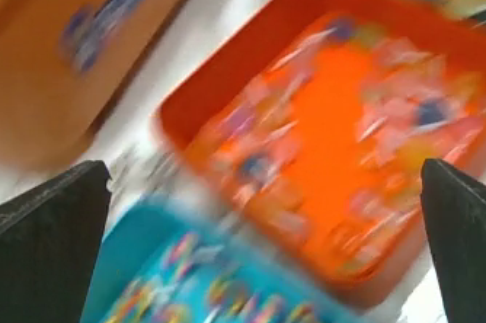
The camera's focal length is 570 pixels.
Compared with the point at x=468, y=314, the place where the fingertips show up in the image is higher.
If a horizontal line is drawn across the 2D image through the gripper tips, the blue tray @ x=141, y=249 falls below it.
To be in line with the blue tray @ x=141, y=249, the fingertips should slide 3.4 in left.
